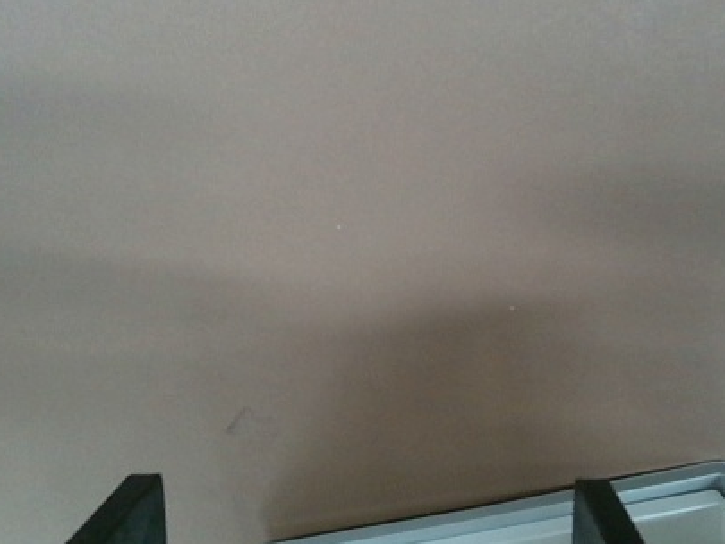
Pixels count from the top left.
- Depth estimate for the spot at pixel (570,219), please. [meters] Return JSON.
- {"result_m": 0.335}
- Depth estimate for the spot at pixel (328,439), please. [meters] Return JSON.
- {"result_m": 0.379}
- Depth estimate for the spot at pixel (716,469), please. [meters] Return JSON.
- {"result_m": 0.370}
